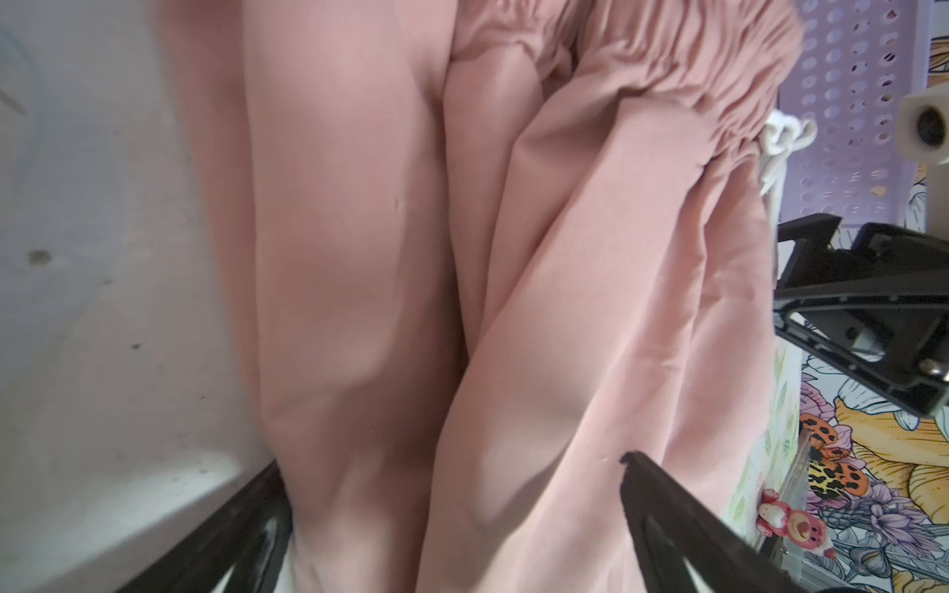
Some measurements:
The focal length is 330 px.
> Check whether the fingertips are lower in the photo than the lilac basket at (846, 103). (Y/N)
Y.
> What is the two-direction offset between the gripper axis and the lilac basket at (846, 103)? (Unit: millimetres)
349 right, 91 up
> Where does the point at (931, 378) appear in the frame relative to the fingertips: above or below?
Above.
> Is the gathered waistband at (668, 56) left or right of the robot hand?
right
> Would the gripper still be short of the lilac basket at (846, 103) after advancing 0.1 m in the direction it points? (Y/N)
Y.
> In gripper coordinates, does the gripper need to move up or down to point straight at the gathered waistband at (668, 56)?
up
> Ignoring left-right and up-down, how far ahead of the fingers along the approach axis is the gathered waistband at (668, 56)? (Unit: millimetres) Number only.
34
